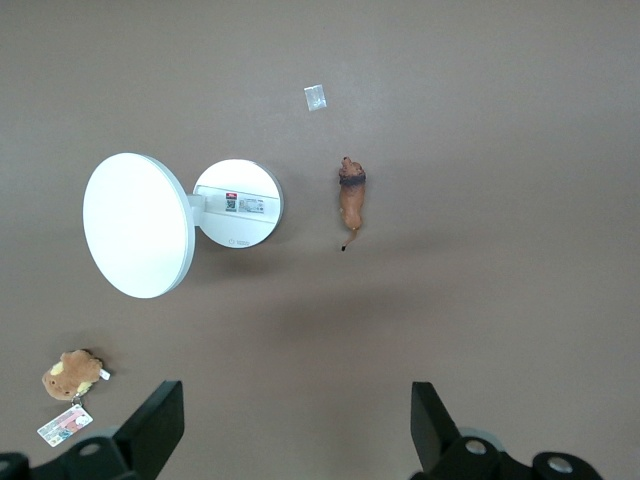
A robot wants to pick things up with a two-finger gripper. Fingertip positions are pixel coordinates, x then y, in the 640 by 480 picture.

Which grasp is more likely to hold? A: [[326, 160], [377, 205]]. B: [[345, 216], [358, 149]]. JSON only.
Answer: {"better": "A", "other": "slips"}

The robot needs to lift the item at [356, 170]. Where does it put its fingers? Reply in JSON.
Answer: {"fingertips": [[331, 194], [372, 193]]}

